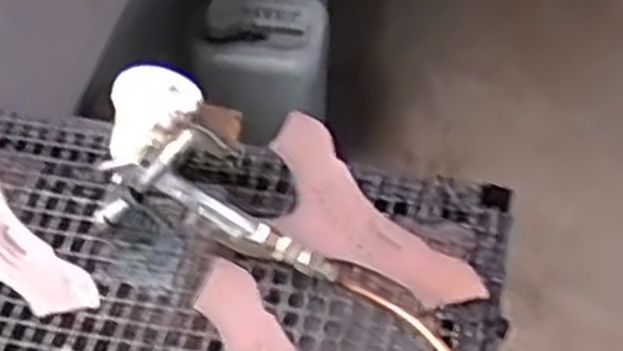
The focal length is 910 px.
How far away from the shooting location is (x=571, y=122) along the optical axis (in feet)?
6.668

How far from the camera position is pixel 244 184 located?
0.806 metres

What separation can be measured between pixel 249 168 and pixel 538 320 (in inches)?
38.63

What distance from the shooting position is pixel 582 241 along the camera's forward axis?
1719mm

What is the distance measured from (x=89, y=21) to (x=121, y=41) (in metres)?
0.228

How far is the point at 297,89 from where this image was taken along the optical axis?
1.617 m

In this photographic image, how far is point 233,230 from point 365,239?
0.114m

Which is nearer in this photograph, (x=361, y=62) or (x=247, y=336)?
(x=247, y=336)

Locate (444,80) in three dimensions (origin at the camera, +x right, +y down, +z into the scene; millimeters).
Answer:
(285, -202, 1991)

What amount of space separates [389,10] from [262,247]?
1265 mm

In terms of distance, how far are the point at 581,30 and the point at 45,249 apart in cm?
147.3

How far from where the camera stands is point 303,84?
1616 mm

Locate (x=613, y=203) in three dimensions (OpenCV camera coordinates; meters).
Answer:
(0.573, 0.054, 1.760)

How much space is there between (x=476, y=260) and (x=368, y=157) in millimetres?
1311

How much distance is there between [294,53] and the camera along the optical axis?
5.264 ft

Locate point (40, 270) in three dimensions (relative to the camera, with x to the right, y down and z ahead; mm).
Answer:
(-225, 78, 745)

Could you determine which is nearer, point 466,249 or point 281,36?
point 466,249

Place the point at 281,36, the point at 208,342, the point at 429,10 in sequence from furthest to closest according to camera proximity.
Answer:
the point at 429,10 → the point at 281,36 → the point at 208,342

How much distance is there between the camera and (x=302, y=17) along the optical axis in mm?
1652

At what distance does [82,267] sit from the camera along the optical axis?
0.749m

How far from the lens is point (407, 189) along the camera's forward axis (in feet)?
2.626

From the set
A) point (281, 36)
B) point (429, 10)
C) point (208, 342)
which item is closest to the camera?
point (208, 342)

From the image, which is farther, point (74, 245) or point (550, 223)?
point (550, 223)
